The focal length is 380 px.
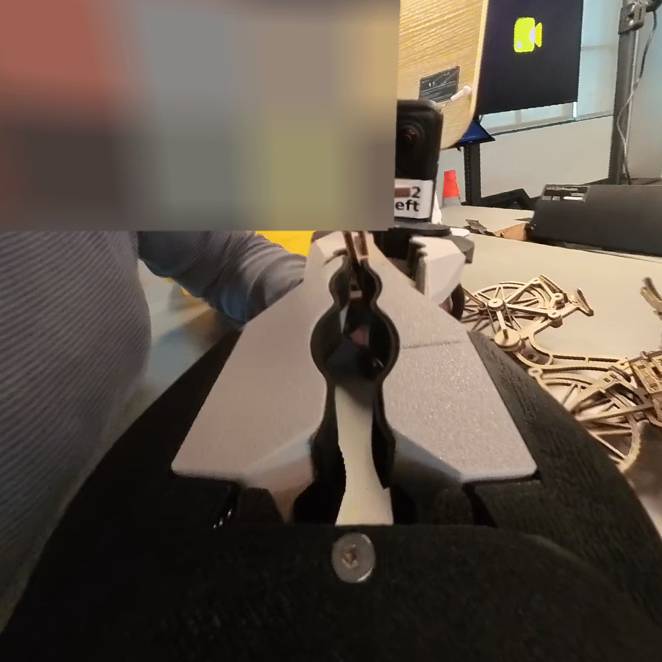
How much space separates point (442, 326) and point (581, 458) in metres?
0.04

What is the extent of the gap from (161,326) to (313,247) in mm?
335

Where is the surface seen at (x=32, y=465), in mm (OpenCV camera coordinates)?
(-149, 64, 210)

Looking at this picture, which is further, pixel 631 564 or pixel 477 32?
pixel 477 32

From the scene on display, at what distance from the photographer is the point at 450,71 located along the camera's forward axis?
0.47 meters

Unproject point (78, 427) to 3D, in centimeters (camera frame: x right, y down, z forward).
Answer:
(-15.0, 5.4, 24.6)

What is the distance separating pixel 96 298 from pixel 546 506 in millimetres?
269

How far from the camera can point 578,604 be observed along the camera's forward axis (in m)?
0.05

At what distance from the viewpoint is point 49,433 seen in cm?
22.1

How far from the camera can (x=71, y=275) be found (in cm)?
23.2

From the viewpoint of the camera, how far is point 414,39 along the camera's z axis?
50.4cm

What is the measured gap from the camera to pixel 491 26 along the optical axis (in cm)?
152.0

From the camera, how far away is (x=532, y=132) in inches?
139.66

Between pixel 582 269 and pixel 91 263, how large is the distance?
462 millimetres

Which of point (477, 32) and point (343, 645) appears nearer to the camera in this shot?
point (343, 645)

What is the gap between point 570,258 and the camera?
0.44m
